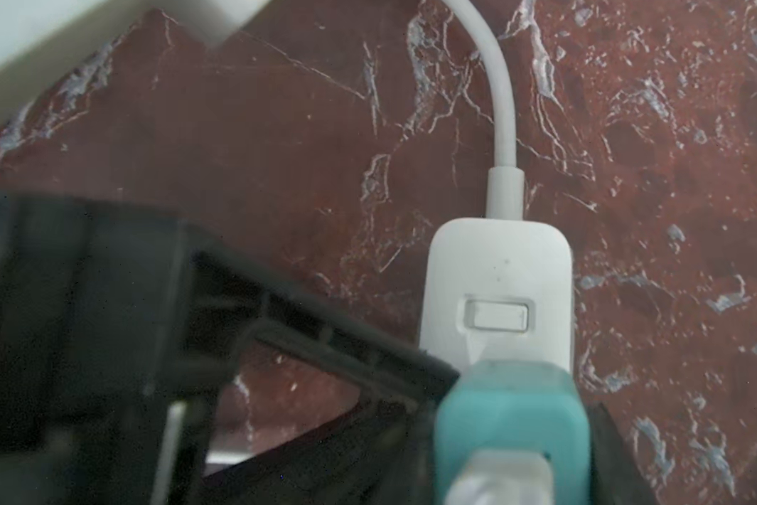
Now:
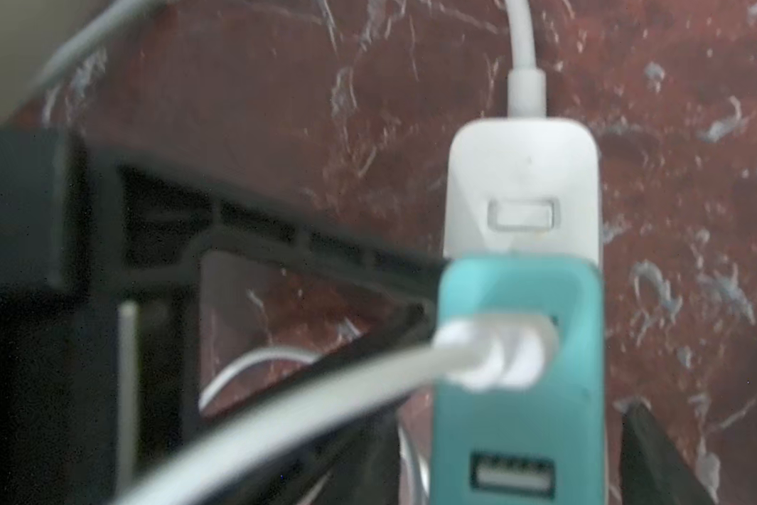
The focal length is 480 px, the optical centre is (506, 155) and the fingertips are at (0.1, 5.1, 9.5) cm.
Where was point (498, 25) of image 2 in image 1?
[541, 151]
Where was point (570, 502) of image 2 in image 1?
out of view
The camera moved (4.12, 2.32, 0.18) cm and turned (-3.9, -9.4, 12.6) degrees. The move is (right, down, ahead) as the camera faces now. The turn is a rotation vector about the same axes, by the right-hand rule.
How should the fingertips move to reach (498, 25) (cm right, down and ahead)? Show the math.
Same point in image 1: (541, 151)
Lens distortion: small
Corrected for the turn = (541, 151) rotated by (3.9, 9.4, -12.6) degrees = (616, 101)
Disparity in x = 616 - 498 = 118 px
Pixels from centre = 616 - 506 = 110 px
Depth = (focal length * move right - pixels from centre * move ahead) / disparity = (480 * 4.12 - 110 * 0.18) / 118 = (1977.6 - 19.8) / 118 = 1957.8 / 118 = 16.6 cm
Right of the camera: about -0.3 cm
Down from the camera: about -4.2 cm
From the fingertips = (right, down, depth) - fingertips = (-0.3, -4.2, 16.6) - (0.1, 5.1, 9.5) = (-0.4, -9.3, 7.1) cm
Between the fingers? no
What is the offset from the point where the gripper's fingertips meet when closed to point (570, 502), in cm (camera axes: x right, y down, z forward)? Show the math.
Same point in image 1: out of view, so can't triangulate
Depth: about 8.0 cm
Right of the camera: about 1.1 cm
Down from the camera: about 5.4 cm
From the fingertips = (right, down, depth) - fingertips = (1.1, 5.4, 8.0) - (0.1, 5.1, 9.5) = (1.0, 0.3, -1.5) cm
Between the fingers? yes
